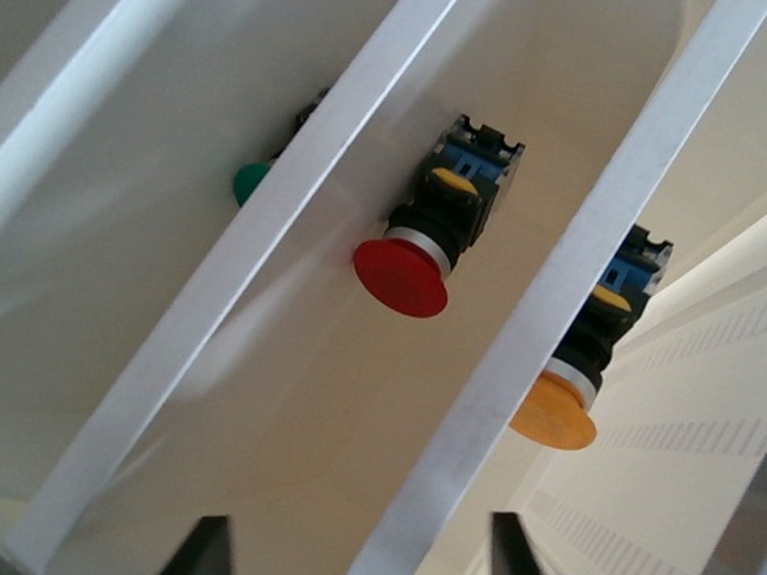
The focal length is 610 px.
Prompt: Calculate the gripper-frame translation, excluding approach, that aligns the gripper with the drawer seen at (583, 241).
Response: Right by 2.0 inches / up by 3.1 inches.

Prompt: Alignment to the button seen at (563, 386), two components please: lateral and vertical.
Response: Right by 2.6 inches / up by 1.3 inches.

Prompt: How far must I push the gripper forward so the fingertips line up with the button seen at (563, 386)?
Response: 1.8 inches.

